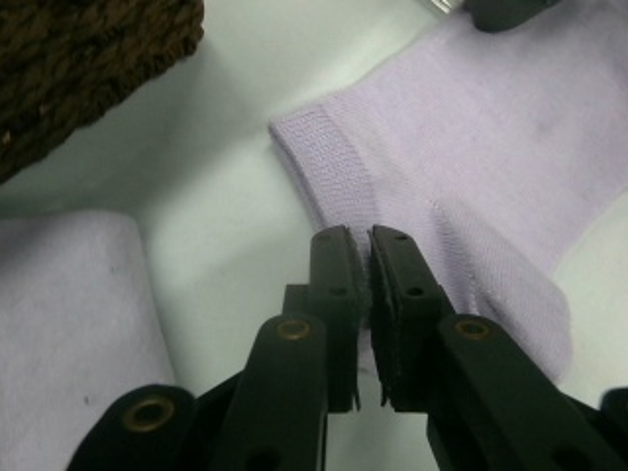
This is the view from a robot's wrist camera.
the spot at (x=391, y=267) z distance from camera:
8.0 cm
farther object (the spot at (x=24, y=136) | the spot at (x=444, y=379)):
the spot at (x=24, y=136)
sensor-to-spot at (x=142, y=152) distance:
11.6 cm
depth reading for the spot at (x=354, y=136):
10.8 cm
